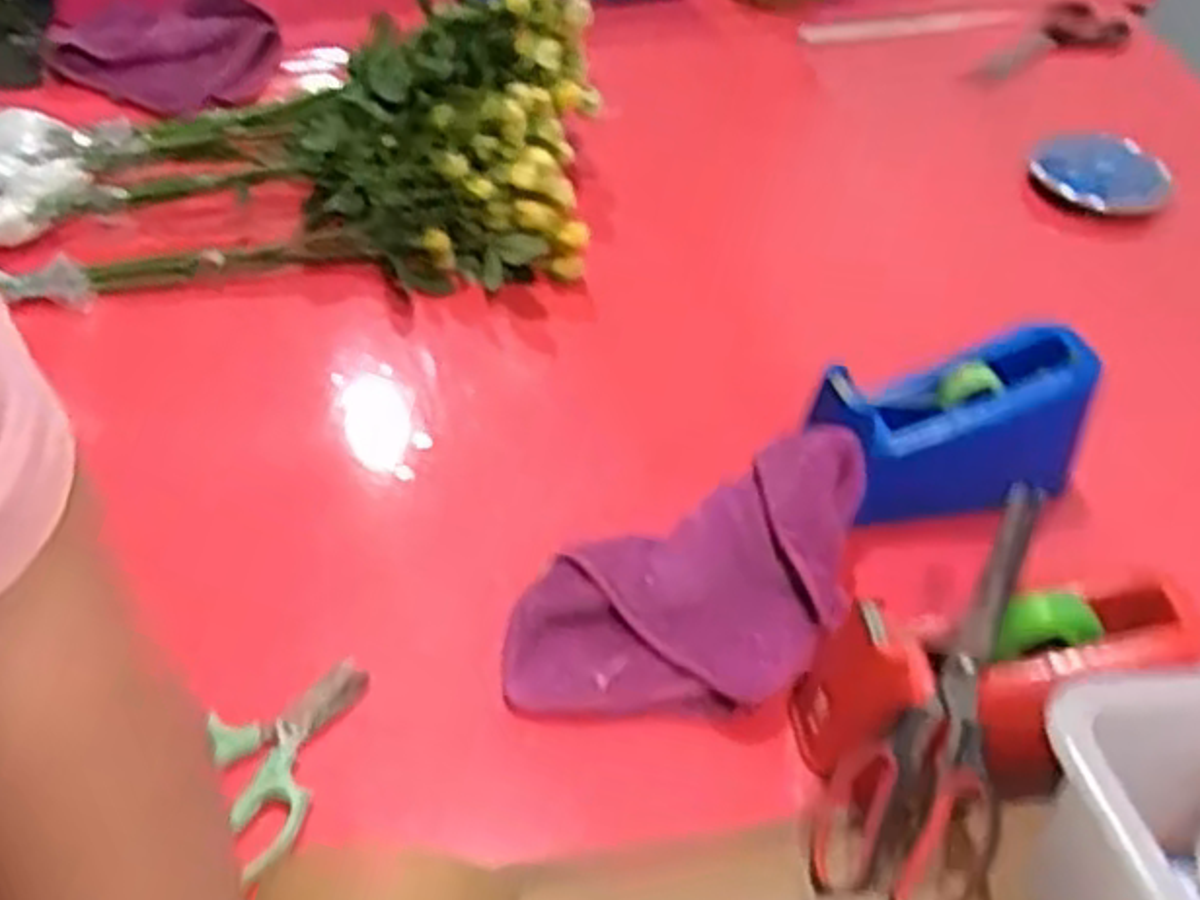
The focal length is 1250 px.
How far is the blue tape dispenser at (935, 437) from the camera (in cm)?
81.3
